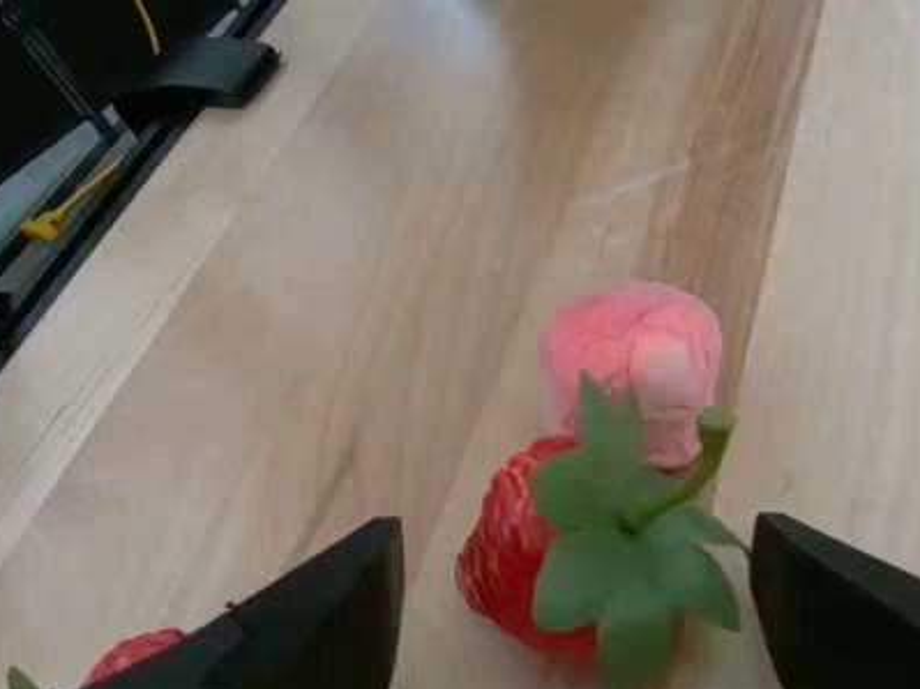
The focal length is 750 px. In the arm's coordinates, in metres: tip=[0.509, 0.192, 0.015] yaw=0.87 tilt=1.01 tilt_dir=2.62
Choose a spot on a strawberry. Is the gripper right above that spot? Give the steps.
Strawberry: at (559, 554)
Spot straight below the gripper: (574, 545)
Offset right in the image ≈ 0.000 m
Offset up in the image ≈ -0.008 m
Image right, in the arm's axes = (cos(yaw), sin(yaw)) = (cos(0.87), sin(0.87)) = (0.645, 0.764)
Image up, in the arm's axes = (-sin(yaw), cos(yaw)) = (-0.764, 0.645)
Move = offset right * image right + offset up * image up = 0.000 * (0.645, 0.764) + (-0.008) * (-0.764, 0.645) = (0.006, -0.005) m
Goal = tip + move = (0.509, 0.192) + (0.006, -0.005) = (0.515, 0.187) m
Length of the move = sqrt(0.006^2 + (-0.005)^2) = 0.008 m
Lined up (within 0.02 m)? 0.008 < 0.02, so yes
